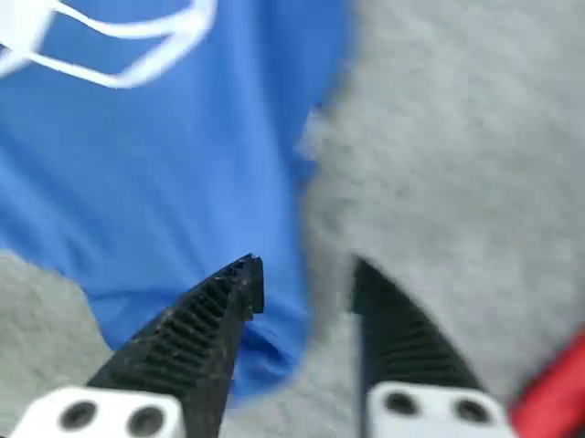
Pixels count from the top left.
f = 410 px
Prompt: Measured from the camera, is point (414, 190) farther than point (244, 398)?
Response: no

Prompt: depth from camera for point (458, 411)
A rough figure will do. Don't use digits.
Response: seven centimetres

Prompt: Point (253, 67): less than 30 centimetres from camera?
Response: yes

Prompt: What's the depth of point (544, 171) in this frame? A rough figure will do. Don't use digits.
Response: seventeen centimetres

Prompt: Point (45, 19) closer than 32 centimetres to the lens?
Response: yes

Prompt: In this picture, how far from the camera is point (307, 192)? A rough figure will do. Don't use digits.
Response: eighteen centimetres

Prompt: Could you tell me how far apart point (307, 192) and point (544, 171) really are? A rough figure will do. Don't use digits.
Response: ten centimetres

